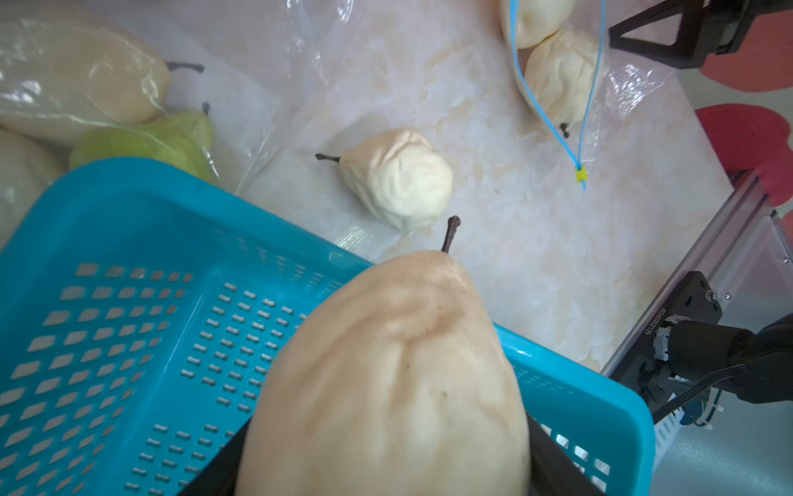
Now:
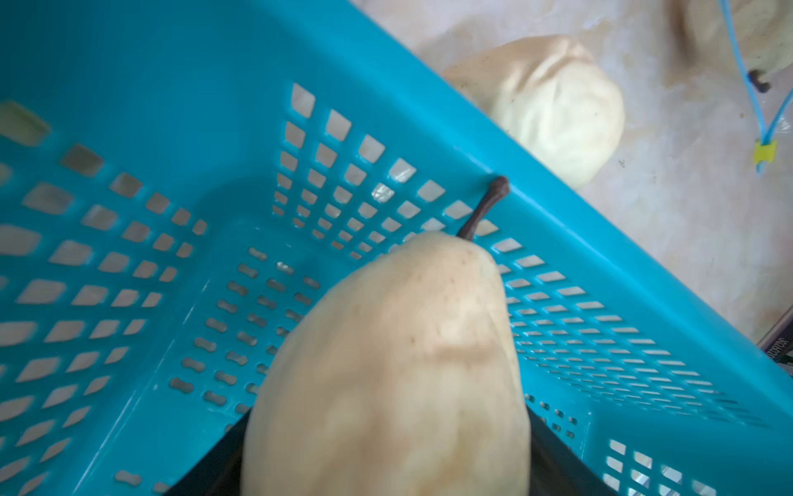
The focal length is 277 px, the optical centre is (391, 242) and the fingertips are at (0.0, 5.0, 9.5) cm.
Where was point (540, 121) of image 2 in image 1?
[394, 181]
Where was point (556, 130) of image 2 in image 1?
[405, 185]
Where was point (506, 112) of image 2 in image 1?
[374, 178]
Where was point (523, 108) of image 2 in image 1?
[383, 175]
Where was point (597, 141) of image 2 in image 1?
[432, 188]
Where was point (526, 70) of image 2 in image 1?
[383, 153]
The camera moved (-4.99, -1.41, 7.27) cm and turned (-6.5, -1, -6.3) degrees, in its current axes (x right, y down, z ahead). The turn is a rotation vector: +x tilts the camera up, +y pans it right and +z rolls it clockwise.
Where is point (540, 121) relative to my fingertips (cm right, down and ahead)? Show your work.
Same point in image 1: (394, 181)
Lens distortion: small
Without the rotation = (394, 181) rotated by (6.5, 1, 6.3) degrees = (408, 148)
Parallax in x = 408 - 540 = -132 px
Pixels from centre = 408 - 391 = 17 px
Depth = (focal length * move right - pixels from centre * move ahead) / parallax = (277 * (-4.99) - 17 * 7.27) / (-132) = (-1382.23 - 123.59) / (-132) = -1505.82 / (-132) = 11.4 cm
Right of the camera: about 6.2 cm
Down from the camera: about -4.7 cm
From the fingertips = (right, down, depth) - fingertips = (6.2, -4.7, 11.4) - (0.0, 5.0, 9.5) = (6.2, -9.7, 1.9) cm
Would closing now pinch that exact spot? no
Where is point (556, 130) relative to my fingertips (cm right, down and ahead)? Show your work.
Same point in image 1: (405, 185)
Lens distortion: small
Without the rotation = (405, 185) rotated by (6.5, 1, 6.3) degrees = (418, 154)
Parallax in x = 418 - 556 = -138 px
Pixels from centre = 418 - 391 = 27 px
Depth = (focal length * move right - pixels from centre * move ahead) / parallax = (277 * (-4.99) - 27 * 7.27) / (-138) = (-1382.23 - 196.29) / (-138) = -1578.52 / (-138) = 11.4 cm
Right of the camera: about 6.8 cm
Down from the camera: about -4.3 cm
From the fingertips = (right, down, depth) - fingertips = (6.8, -4.3, 11.4) - (0.0, 5.0, 9.5) = (6.8, -9.3, 1.9) cm
Would closing now pinch that exact spot? no
